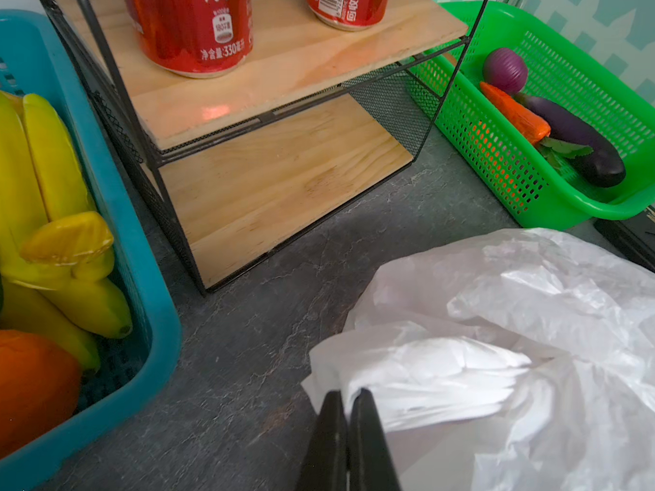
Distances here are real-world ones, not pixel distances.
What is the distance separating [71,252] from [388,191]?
1.006 feet

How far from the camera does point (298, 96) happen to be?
0.675 feet

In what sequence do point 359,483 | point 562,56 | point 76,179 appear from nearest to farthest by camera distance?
point 359,483, point 76,179, point 562,56

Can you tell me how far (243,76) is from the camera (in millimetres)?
199

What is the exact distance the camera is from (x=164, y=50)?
0.17m

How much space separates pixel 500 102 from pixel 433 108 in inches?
4.89

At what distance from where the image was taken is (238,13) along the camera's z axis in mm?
169

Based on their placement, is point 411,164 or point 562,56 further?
point 562,56

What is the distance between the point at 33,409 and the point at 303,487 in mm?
186

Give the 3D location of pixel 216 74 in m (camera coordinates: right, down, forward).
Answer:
(-0.064, -0.093, 0.187)

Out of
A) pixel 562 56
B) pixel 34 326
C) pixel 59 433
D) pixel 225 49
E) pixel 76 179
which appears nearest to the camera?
pixel 59 433

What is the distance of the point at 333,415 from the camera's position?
0.09 meters

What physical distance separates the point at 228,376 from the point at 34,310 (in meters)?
0.14

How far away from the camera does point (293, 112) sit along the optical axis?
0.21 m

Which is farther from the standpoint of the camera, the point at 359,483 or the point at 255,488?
the point at 255,488

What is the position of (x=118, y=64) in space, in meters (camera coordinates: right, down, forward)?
(-0.118, -0.097, 0.186)

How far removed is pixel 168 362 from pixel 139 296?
0.04 metres

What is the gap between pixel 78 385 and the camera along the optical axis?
21.0 cm

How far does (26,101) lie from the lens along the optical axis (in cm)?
26.3

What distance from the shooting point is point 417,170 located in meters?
0.42

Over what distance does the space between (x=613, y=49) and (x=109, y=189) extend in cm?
68.3

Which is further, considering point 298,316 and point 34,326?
point 298,316

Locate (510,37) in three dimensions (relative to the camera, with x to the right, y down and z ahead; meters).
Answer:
(0.313, -0.332, 0.514)
